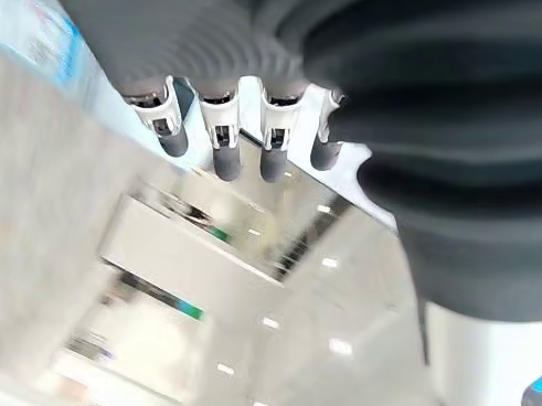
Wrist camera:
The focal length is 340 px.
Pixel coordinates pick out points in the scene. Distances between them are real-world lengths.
Point (519, 184) lies at a distance from point (446, 351) of about 5.0cm.
The depth of point (487, 351) is 8.2cm.
From the look of it, point (202, 54) is 9.1cm from the camera.
As for point (446, 351) and point (519, 184), the farther away is point (446, 351).
Point (386, 143) appears at a camera distance of 6.4cm.
In camera coordinates, point (500, 204) has a depth of 6.1cm.
The range from the camera to point (449, 161) is 6.3cm.
